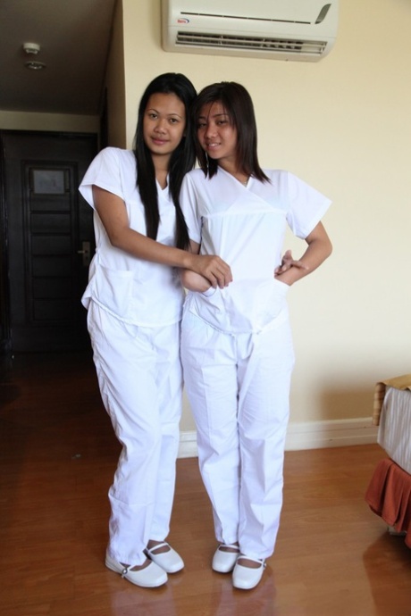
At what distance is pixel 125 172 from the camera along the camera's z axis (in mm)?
1601

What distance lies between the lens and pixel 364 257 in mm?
2779

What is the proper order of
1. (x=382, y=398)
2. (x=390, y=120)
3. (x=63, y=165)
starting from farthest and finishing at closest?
(x=63, y=165) → (x=390, y=120) → (x=382, y=398)

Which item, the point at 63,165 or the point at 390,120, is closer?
the point at 390,120

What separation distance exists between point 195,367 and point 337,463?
1288mm

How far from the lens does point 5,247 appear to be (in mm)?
5172

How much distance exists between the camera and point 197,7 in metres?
2.26

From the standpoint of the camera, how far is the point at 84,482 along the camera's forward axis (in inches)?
95.4

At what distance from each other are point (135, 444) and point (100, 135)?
3994 mm

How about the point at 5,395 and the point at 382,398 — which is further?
the point at 5,395

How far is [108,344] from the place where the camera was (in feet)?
5.23

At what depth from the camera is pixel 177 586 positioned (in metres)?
1.68

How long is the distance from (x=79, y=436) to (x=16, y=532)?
3.36ft

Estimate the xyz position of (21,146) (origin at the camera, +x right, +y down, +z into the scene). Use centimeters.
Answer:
(-166, -146, 512)

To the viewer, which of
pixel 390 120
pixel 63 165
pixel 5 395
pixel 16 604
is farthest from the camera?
pixel 63 165

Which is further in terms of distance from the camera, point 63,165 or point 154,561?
point 63,165

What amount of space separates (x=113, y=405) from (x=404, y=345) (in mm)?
1788

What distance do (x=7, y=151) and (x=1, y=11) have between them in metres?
2.15

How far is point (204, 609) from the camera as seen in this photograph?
1.58m

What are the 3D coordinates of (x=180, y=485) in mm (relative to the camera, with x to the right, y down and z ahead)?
(-107, 749, 2393)

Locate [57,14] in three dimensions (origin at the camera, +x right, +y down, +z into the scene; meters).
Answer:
(-0.82, -1.62, 3.12)

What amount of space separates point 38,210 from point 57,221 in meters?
0.19

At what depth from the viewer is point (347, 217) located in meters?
2.73
